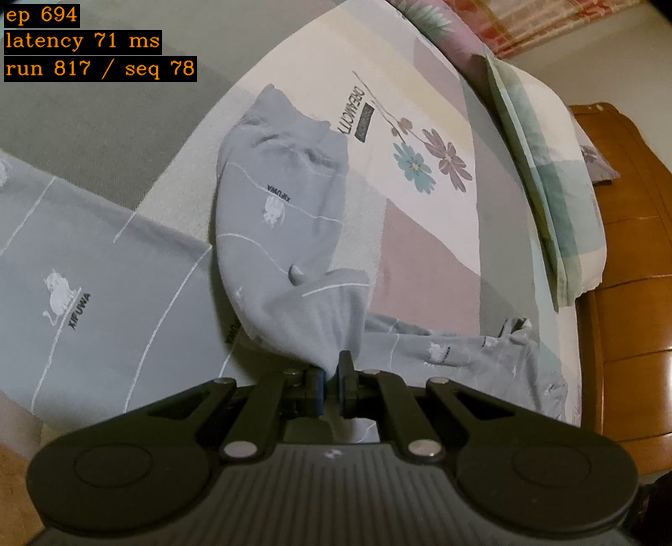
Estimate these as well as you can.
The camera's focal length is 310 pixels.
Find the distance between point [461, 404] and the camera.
77 mm
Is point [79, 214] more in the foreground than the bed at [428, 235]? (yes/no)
yes
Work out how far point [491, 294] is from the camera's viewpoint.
373 mm
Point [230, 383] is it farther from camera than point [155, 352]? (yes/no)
no
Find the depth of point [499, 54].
1641 mm
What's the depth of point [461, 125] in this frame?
495 mm
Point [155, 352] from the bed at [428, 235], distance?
268 mm
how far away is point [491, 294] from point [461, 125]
334 mm
